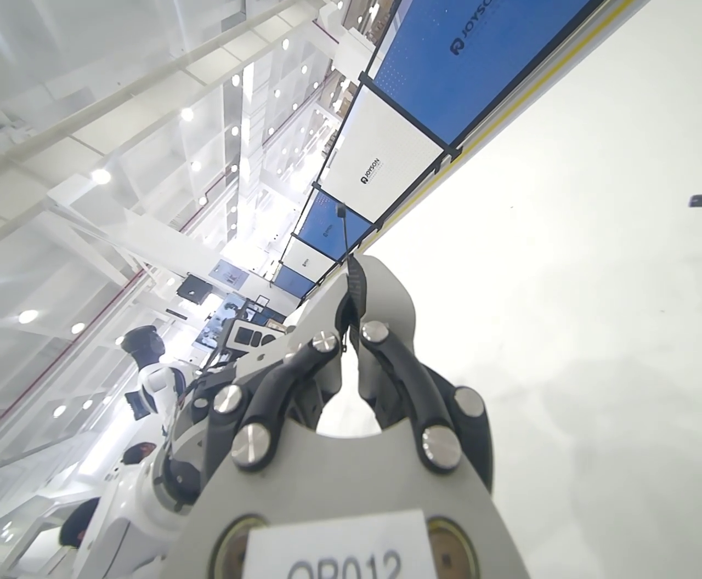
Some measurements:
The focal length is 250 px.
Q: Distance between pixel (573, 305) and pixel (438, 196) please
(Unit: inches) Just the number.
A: 14.8
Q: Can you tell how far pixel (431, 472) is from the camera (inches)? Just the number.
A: 2.2
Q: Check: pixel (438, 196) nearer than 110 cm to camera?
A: Yes.
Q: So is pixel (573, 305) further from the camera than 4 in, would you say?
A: Yes.
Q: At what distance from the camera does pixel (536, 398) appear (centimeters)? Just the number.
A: 16.4
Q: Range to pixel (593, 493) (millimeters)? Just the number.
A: 118
